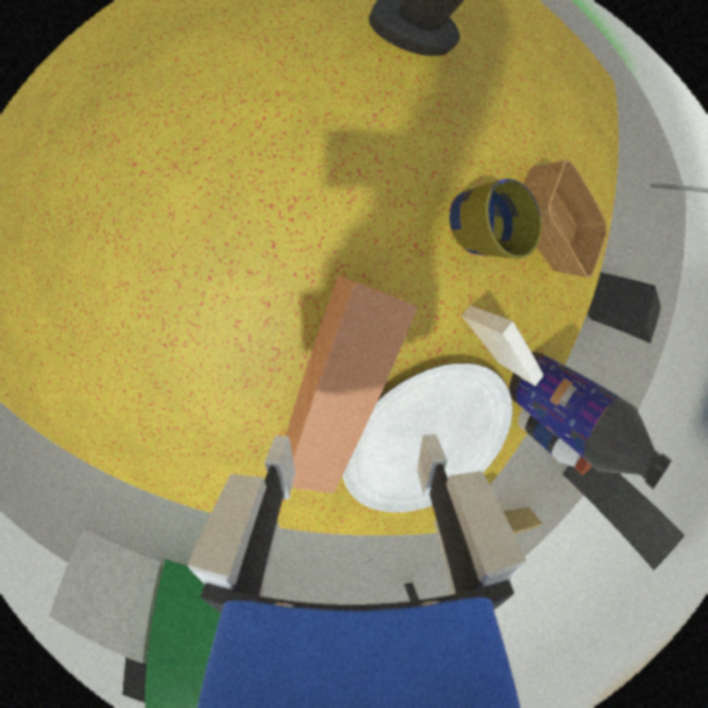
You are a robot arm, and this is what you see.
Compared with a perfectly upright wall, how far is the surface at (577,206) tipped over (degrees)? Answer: 0
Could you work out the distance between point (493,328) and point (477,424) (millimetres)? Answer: 141
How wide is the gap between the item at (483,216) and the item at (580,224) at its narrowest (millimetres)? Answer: 17
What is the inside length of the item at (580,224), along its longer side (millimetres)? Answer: 100
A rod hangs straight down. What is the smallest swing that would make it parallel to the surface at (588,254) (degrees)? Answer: 0
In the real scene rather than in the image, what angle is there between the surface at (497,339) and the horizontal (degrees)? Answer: 90
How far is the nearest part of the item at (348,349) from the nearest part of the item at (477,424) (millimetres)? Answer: 14
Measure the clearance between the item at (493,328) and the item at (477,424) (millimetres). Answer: 12
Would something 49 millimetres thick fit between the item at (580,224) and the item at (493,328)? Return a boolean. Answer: True
